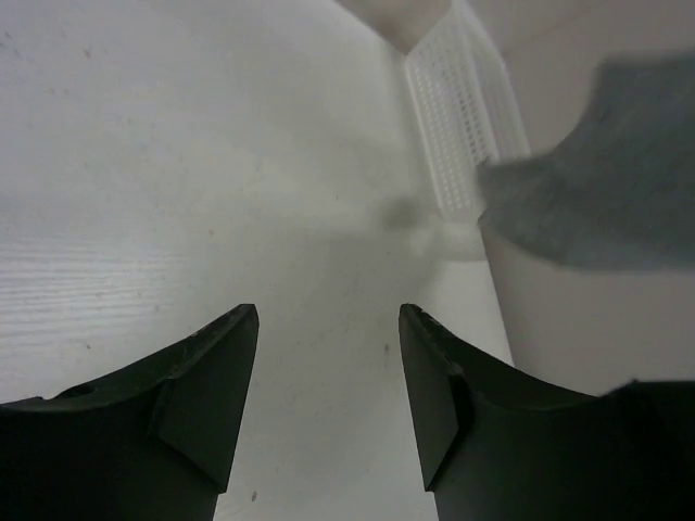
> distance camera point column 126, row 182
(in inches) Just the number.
10.0
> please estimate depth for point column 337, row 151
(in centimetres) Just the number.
44.7
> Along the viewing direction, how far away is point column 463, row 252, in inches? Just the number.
26.2
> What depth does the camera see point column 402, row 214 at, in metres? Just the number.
0.529
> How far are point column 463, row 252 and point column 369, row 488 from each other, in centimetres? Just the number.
40.6
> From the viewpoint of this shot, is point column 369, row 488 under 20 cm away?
no
